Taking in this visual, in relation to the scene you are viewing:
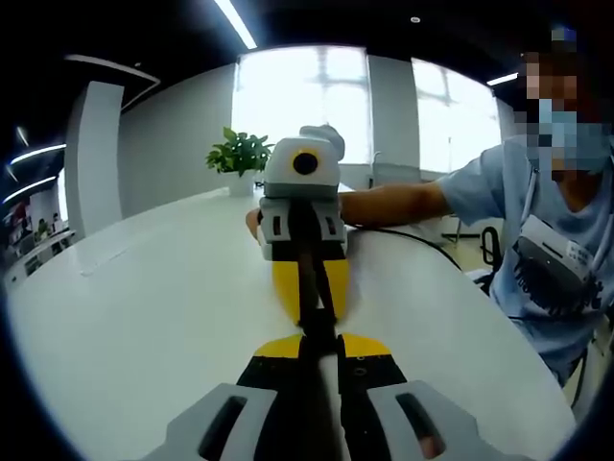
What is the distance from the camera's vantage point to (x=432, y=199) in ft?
1.054

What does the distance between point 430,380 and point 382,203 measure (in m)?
0.288

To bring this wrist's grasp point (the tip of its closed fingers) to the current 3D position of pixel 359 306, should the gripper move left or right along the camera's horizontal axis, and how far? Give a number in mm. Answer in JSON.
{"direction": "right", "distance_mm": 38}

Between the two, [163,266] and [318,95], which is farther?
[318,95]

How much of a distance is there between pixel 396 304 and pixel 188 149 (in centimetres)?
289.3

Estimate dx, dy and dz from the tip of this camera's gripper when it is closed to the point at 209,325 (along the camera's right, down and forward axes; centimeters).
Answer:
(-8.3, 1.5, 1.2)

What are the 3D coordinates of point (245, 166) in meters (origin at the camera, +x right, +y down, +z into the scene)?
(-0.356, -0.376, 0.914)

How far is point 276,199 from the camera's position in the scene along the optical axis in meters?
0.214

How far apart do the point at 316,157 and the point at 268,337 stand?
14.9cm

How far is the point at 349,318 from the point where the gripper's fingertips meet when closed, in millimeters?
38

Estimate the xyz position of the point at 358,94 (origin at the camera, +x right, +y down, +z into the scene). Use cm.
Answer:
(51.0, -182.0, 198.1)

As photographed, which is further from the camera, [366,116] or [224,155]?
[366,116]

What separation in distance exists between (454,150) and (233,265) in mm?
3015

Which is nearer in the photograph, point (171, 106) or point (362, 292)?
point (362, 292)

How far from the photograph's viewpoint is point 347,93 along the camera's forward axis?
197.8 cm

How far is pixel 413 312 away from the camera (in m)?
0.148

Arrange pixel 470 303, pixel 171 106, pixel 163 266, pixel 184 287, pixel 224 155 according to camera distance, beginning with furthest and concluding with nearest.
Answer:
pixel 171 106 → pixel 224 155 → pixel 163 266 → pixel 184 287 → pixel 470 303

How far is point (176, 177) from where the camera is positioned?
7.112ft

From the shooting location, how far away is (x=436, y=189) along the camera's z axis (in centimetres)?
31.8

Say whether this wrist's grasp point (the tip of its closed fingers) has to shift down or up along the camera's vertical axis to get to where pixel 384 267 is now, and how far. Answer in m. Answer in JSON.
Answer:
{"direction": "up", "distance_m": 0.022}

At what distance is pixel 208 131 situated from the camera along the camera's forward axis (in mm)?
2031

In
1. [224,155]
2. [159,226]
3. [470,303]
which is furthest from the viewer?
[224,155]

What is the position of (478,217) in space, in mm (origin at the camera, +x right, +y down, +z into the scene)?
(289, -45, 278)

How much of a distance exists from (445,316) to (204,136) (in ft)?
9.286

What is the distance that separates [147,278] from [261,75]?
2785mm

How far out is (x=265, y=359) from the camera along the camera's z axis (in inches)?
3.04

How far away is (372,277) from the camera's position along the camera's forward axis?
20.5cm
